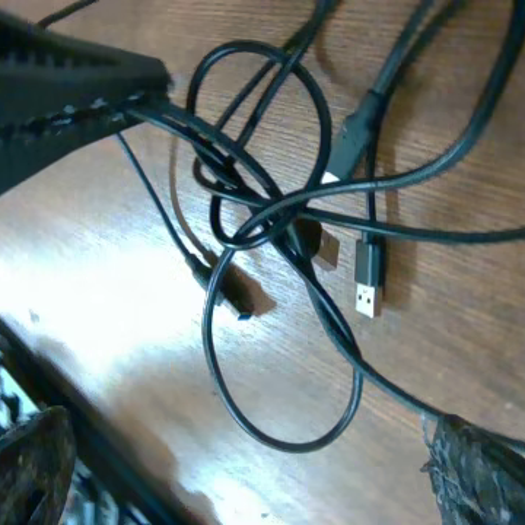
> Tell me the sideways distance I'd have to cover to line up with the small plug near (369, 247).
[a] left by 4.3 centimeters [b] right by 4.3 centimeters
[b] right by 4.3 centimeters
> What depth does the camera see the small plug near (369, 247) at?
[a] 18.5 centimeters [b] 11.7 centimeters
[a] 18.5 centimeters
